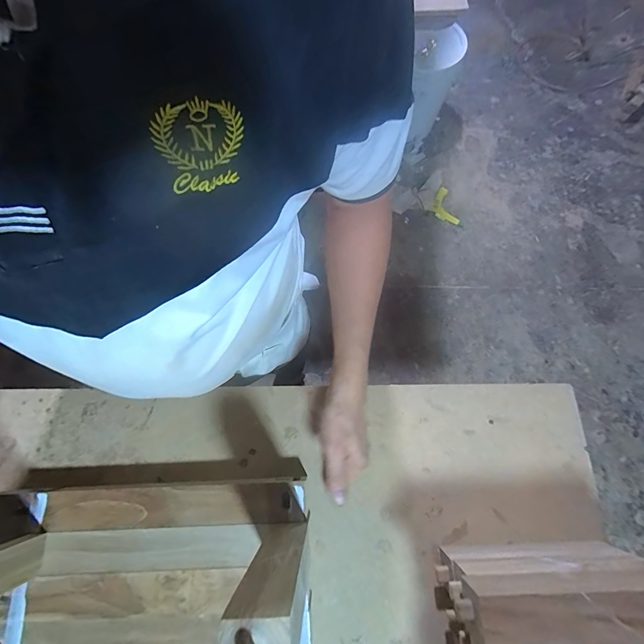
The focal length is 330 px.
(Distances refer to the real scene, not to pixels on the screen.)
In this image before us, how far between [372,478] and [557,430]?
0.894 feet

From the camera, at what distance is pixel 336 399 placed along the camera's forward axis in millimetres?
382

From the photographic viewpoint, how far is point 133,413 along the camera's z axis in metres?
0.504

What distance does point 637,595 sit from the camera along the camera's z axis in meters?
0.310

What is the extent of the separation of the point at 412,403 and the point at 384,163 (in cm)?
33.2

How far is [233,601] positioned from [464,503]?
346mm

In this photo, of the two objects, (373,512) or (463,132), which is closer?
(373,512)

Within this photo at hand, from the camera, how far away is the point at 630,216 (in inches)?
59.33

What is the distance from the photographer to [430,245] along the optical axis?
4.964 ft

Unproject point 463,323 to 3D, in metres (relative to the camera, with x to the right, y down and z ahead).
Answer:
(0.597, 0.005, 1.408)

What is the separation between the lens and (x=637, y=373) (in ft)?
4.113

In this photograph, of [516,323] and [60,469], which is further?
[516,323]

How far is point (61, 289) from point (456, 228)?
161.3cm

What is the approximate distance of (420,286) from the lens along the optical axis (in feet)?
4.890

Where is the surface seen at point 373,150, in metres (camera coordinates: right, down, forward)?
(0.047, -0.156, 0.303)

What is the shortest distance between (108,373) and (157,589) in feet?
0.921

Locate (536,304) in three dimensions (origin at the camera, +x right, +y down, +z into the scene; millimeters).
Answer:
(898, -75, 1396)

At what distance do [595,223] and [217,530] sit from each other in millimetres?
1915

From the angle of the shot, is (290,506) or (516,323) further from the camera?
(516,323)

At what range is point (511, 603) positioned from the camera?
31.2cm

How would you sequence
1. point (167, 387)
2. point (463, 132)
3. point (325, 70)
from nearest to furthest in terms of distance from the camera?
point (325, 70)
point (167, 387)
point (463, 132)

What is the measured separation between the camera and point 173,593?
39.6 cm

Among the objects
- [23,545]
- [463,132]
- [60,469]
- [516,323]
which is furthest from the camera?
[463,132]
